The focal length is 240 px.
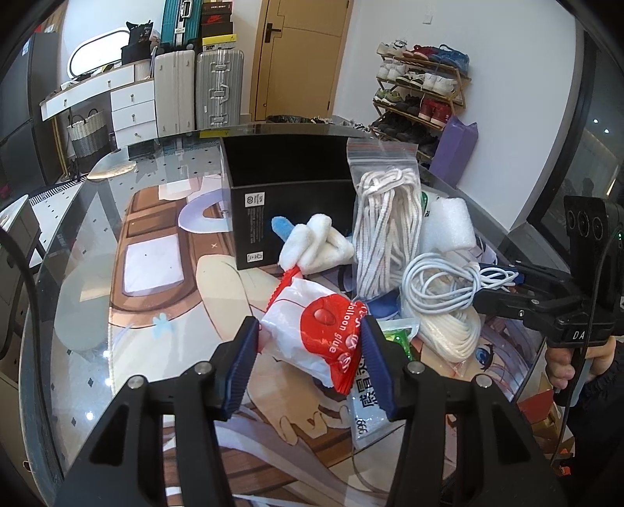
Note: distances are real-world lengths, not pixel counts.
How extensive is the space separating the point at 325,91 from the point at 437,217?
8.781 feet

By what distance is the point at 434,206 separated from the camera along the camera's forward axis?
155mm

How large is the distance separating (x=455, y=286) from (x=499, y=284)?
0.125ft

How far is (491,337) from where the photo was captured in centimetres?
17.2

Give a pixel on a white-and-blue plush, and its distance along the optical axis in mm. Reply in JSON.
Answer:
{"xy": [316, 245], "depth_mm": 149}

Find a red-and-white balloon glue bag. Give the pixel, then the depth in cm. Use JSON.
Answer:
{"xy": [312, 335], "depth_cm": 11.5}

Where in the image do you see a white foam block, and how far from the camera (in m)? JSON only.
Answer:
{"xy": [449, 226], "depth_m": 0.144}

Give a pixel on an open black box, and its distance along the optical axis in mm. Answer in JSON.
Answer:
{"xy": [289, 195], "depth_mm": 152}

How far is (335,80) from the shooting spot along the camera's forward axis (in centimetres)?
207.8

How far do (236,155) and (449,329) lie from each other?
0.24 meters

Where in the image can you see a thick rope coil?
(452, 335)

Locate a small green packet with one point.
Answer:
(398,339)

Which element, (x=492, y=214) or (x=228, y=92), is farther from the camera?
(x=228, y=92)

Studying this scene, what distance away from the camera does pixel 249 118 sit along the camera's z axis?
2.02 m

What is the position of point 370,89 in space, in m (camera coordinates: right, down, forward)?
(0.565, -1.599, 1.800)

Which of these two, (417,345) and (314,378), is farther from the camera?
(417,345)

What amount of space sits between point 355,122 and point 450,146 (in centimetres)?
127.8

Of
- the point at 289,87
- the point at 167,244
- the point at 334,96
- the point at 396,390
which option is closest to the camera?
the point at 396,390

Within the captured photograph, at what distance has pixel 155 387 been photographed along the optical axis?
0.06m

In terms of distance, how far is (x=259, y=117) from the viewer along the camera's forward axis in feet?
6.81

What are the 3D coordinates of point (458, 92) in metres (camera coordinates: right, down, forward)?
(0.919, -1.042, 1.008)

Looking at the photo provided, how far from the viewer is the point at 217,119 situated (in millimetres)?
1476

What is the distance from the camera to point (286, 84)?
191.1cm
